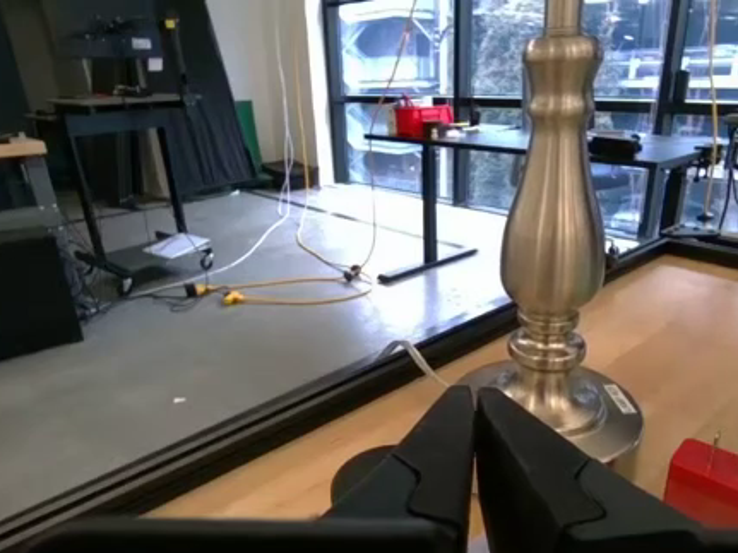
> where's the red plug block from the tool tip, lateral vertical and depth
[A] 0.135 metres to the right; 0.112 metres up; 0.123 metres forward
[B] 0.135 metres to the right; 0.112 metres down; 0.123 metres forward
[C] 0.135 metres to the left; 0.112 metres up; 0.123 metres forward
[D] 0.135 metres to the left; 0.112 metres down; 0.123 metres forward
B
